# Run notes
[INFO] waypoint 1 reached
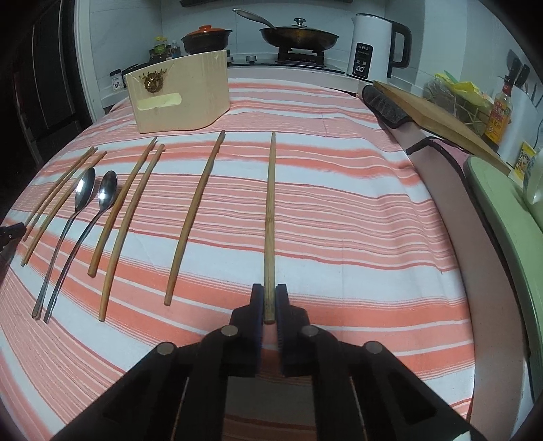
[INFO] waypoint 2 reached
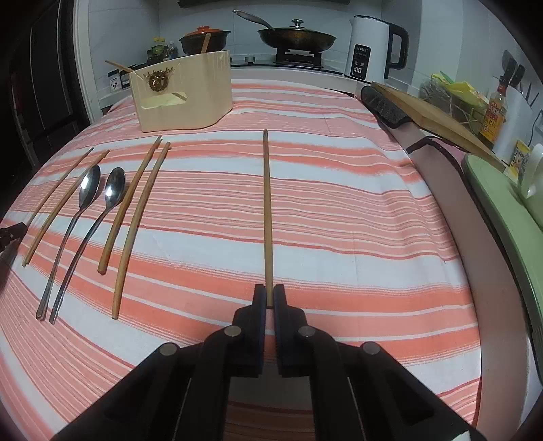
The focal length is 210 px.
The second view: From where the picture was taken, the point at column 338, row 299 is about 4.8 inches away.
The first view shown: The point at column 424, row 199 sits 6.7 inches from the camera.
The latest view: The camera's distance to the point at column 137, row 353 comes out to 3.7 inches.
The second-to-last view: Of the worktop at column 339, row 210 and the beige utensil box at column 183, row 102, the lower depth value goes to the worktop.
